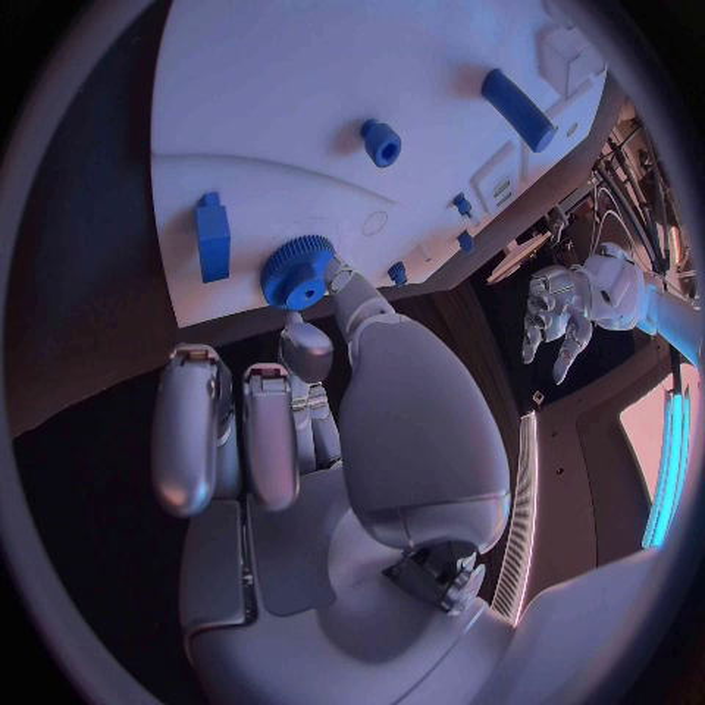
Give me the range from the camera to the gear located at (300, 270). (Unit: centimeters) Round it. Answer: 13
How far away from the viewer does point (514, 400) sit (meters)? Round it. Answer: 2.10
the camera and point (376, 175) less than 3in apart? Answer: Nope
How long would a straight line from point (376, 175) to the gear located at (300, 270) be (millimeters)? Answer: 69
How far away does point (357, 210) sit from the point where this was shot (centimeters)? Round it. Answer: 12
